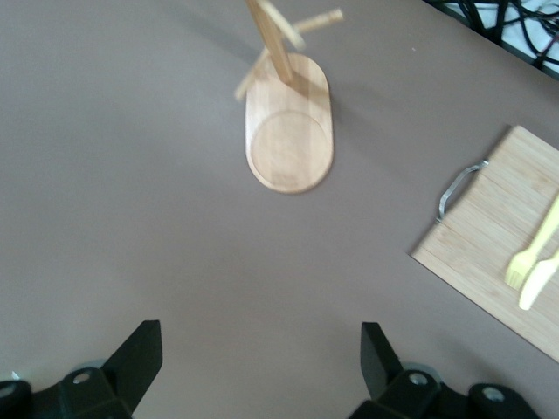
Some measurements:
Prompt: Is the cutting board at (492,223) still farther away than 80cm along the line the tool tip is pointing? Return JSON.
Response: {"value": false}

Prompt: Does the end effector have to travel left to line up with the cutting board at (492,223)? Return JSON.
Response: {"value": false}

